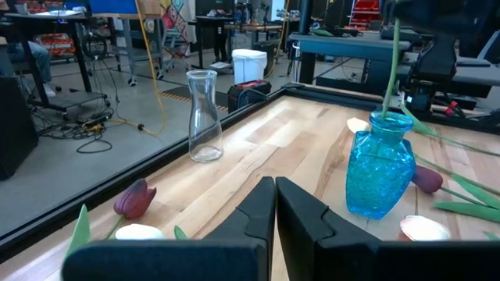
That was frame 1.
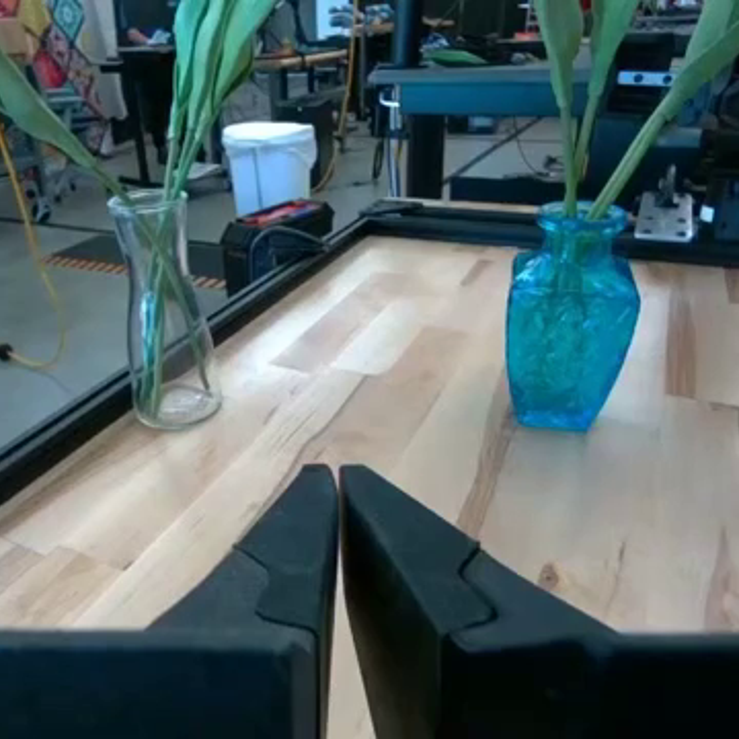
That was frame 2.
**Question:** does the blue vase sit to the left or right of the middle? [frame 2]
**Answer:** right

